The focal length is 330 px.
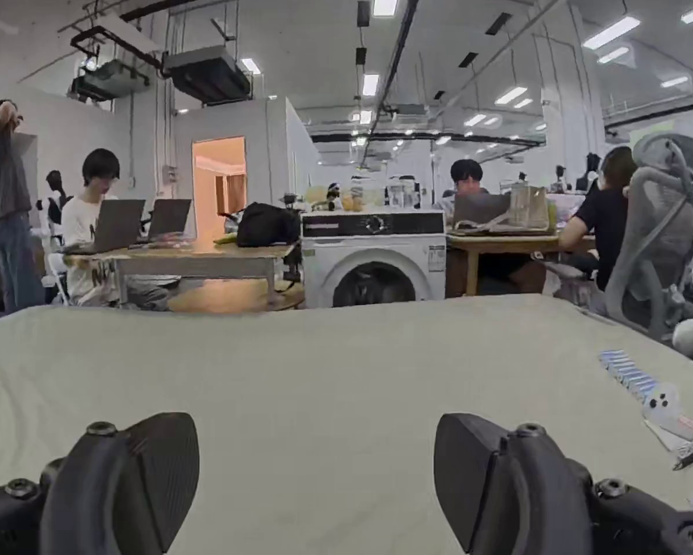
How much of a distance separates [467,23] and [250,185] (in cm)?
559.6

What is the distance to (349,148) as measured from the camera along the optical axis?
7.526 m

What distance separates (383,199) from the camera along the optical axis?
1480 mm

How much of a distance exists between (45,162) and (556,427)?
5.820 metres

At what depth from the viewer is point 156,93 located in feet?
15.773

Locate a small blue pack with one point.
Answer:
(627, 376)

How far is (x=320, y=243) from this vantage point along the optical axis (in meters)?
1.307

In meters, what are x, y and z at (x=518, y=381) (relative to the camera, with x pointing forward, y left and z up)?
(0.510, -0.300, -0.179)

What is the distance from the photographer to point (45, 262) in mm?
3304

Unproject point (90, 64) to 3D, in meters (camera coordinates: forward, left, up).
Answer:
(3.530, 4.110, 3.511)

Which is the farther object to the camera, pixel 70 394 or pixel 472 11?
pixel 472 11

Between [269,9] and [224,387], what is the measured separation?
267.47 inches

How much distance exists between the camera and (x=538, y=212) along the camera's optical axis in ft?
4.241

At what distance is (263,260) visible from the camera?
112.3 centimetres

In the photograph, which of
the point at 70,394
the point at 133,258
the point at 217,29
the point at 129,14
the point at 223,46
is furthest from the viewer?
the point at 217,29

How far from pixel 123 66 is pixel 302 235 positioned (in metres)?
5.433

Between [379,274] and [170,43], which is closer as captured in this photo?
[379,274]

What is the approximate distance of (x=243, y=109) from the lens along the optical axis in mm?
5618
